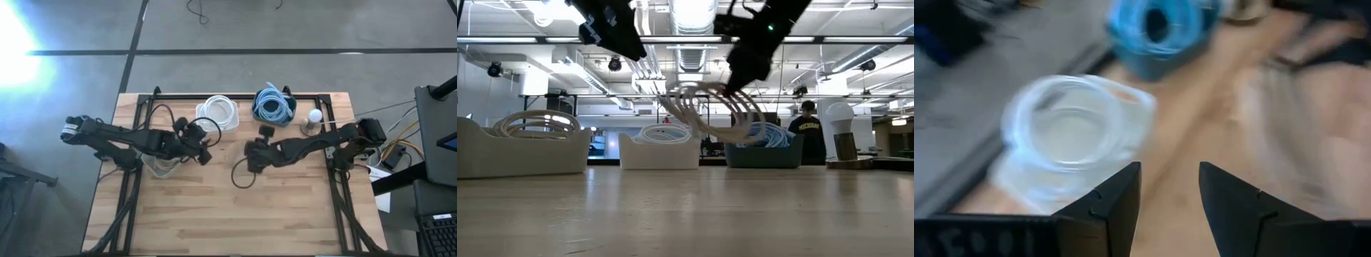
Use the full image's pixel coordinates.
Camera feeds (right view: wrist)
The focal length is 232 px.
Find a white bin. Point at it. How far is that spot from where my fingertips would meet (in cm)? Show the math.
Where the fingertips would meet: at (1166, 171), depth ≈ 11.0 cm
White bin: at (1068, 132), depth ≈ 33.3 cm
Forward = object depth - fingertip depth = 33.3 - 11.0 = 22.3 cm
Right of the fingertips ≈ -12.0 cm
Down from the fingertips ≈ -1.6 cm
Total distance = √(forward² + right² + down²) = √(22.3² + (-12.0)² + (-1.6)²) = 25.4 cm
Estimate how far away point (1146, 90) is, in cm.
43.1
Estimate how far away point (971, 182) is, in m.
0.37
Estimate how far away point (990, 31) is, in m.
2.33
